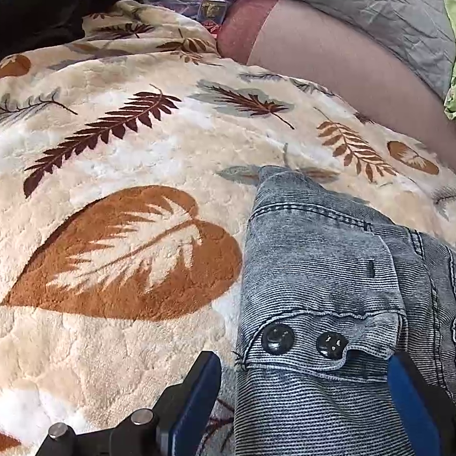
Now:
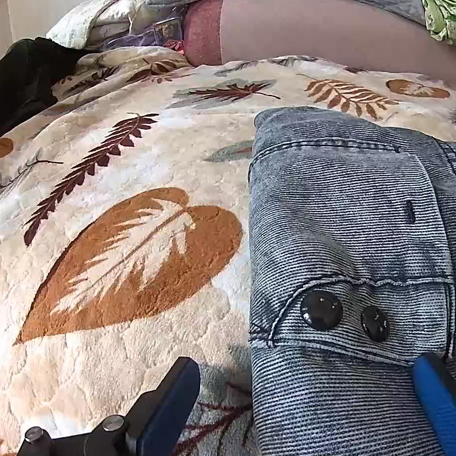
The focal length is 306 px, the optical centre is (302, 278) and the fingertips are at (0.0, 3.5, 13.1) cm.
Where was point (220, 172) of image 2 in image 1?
[230, 192]
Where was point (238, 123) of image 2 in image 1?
[253, 143]
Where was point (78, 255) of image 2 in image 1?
[83, 230]
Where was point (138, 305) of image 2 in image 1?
[143, 307]
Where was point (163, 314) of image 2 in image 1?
[166, 322]
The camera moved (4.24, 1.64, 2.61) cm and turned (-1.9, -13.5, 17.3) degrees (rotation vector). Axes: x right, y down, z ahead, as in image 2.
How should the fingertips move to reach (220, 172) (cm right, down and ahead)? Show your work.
In image 1: (230, 192)
Lens distortion: large, but it mostly cancels out here
Corrected for the turn = (230, 192) rotated by (1.9, 13.5, -17.3) degrees = (279, 198)
Parallax in x = 279 - 220 = 59 px
Pixels from centre = 279 - 302 = -23 px
Depth = (focal length * move right - pixels from centre * move ahead) / parallax = (306 * 4.24 - (-23) * 2.61) / 59 = (1297.44 - (-60.03)) / 59 = 1357.47 / 59 = 23.0 cm
Right of the camera ≈ -6.6 cm
Down from the camera ≈ -8.6 cm
Offset = (right, down, depth) - fingertips = (-6.6, -8.6, 23.0) - (0.0, 3.5, 13.1) = (-6.6, -12.1, 9.9) cm
Between the fingers? no
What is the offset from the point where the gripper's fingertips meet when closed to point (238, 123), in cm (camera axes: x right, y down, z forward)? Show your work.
In image 1: (253, 143)
Lens distortion: large, but it mostly cancels out here
Corrected for the turn = (253, 143) rotated by (1.9, 13.5, -17.3) degrees = (285, 144)
Parallax in x = 285 - 238 = 47 px
Pixels from centre = 285 - 302 = -17 px
Depth = (focal length * move right - pixels from centre * move ahead) / parallax = (306 * 4.24 - (-17) * 2.61) / 47 = (1297.44 - (-44.37)) / 47 = 1341.81 / 47 = 28.5 cm
Right of the camera ≈ -6.6 cm
Down from the camera ≈ -16.2 cm
Offset = (right, down, depth) - fingertips = (-6.6, -16.2, 28.5) - (0.0, 3.5, 13.1) = (-6.6, -19.7, 15.4) cm
Between the fingers? no
